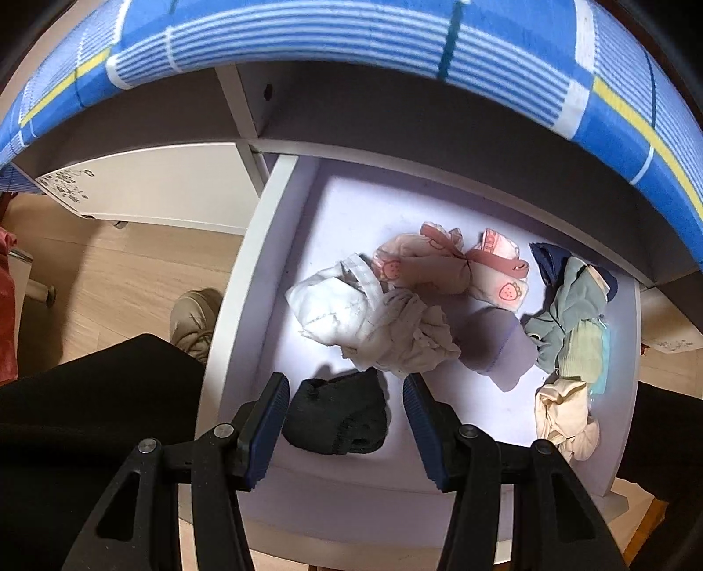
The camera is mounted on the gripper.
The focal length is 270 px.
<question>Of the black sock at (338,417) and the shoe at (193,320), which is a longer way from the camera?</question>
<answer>The shoe is deeper.</answer>
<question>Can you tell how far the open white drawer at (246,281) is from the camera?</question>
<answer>Somewhere near 17.5cm.</answer>
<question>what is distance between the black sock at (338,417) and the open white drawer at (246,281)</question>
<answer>Best guess: 11.8cm.</answer>
